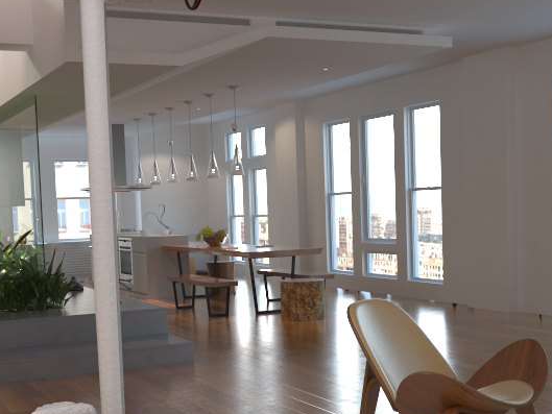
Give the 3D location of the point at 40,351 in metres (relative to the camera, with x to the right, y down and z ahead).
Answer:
(-1.75, 1.08, 6.85)

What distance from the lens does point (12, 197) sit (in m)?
9.89

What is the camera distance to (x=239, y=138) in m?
16.1

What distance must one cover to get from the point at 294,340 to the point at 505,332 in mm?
1860

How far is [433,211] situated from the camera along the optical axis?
10989 mm

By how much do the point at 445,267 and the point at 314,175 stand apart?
132 inches

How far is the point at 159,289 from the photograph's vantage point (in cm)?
1234

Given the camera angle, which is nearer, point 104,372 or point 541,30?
point 104,372

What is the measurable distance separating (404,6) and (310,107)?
20.3 feet

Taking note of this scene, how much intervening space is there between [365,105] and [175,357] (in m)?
6.03

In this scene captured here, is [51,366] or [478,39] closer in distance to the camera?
[51,366]

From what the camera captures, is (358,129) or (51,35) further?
(358,129)

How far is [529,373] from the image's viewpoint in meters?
3.93

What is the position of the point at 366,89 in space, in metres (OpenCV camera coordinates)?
(1.18, -1.52, 12.14)

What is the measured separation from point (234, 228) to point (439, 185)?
243 inches

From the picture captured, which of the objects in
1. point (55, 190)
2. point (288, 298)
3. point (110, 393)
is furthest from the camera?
point (55, 190)

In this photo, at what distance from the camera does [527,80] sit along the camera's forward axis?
30.7 feet

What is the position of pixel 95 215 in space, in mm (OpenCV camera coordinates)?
(-765, 37, 3946)

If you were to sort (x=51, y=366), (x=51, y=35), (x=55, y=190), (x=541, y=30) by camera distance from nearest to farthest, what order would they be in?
(x=51, y=366) < (x=51, y=35) < (x=541, y=30) < (x=55, y=190)

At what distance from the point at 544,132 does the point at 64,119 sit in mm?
5779

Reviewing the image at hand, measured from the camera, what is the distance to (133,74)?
7544 millimetres

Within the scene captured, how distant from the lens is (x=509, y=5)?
7.49 meters

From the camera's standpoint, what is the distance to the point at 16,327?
709 centimetres
